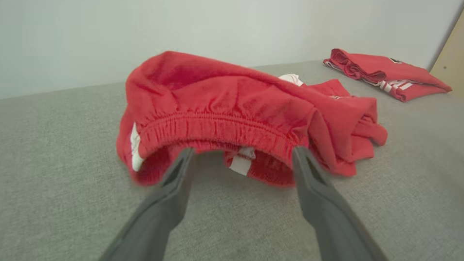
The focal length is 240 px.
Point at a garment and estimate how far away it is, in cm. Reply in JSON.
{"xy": [406, 81], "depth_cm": 40.8}
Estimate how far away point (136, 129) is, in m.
0.161
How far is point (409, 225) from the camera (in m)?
0.197
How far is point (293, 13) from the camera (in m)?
0.623
